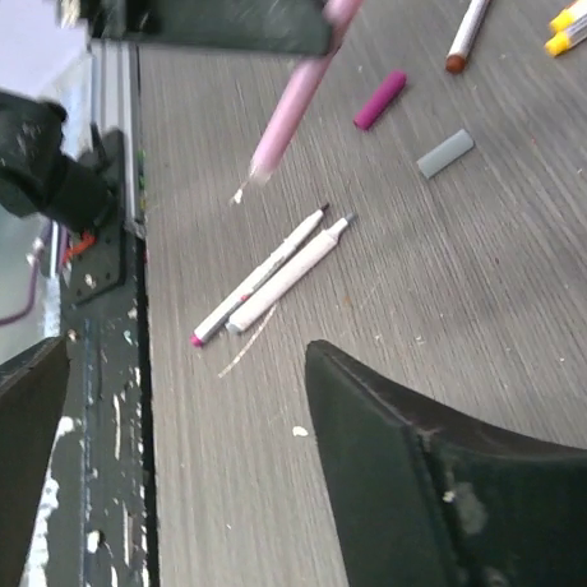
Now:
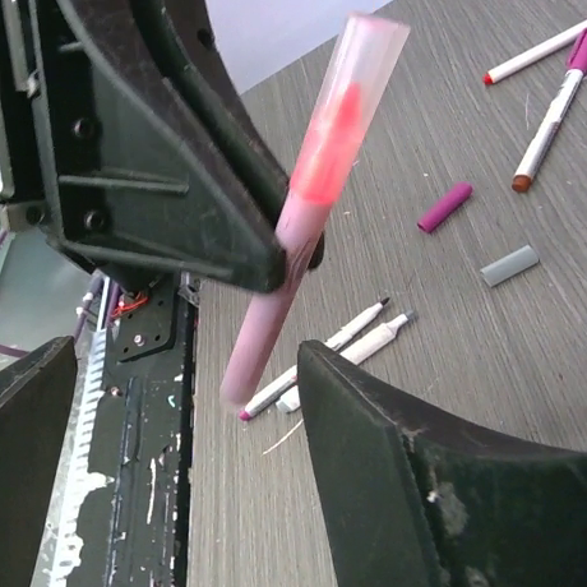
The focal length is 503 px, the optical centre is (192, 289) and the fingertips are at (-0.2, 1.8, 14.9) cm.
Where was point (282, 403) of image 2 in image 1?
[232, 325]
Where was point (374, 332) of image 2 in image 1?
[316, 240]
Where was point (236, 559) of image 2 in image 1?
[201, 481]
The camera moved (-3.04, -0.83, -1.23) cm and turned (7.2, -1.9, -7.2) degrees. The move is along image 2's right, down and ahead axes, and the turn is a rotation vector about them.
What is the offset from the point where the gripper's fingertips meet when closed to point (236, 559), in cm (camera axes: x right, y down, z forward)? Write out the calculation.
Same point in image 1: (201, 481)
Lens distortion: small
Without the rotation = (201, 481) rotated by (-7.2, 1.9, 7.2) degrees = (189, 558)
Shift in x = 189 - 236 = -47 px
Pixels from centre = 189 - 192 = -3 px
Depth = (focal length * move right - pixels from centre * move ahead) / shift = (503 * (-3.04) - (-3) * (-1.23)) / (-47) = (-1529.12 - 3.69) / (-47) = -1532.81 / (-47) = 32.6 cm
Right of the camera: about 2.9 cm
Down from the camera: about 17.7 cm
From the fingertips = (right, down, depth) - fingertips = (2.9, 17.7, 32.6) - (-0.2, 1.8, 14.9) = (3.1, 15.9, 17.7) cm
If I closed now, would that point be between the fingertips? no
